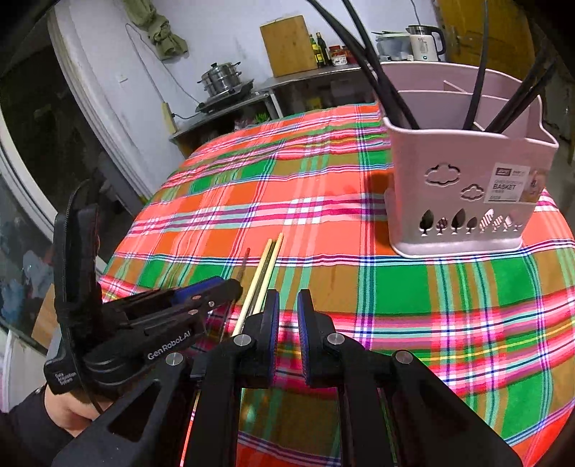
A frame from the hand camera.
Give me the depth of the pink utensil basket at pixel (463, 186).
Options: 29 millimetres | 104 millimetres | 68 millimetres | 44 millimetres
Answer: 104 millimetres
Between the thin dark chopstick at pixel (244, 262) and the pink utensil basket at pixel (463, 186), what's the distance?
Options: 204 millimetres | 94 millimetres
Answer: 204 millimetres
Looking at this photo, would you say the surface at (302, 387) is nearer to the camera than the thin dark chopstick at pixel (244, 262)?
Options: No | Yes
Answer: Yes
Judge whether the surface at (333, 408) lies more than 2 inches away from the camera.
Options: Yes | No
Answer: Yes
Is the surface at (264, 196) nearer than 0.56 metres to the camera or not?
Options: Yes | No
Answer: Yes
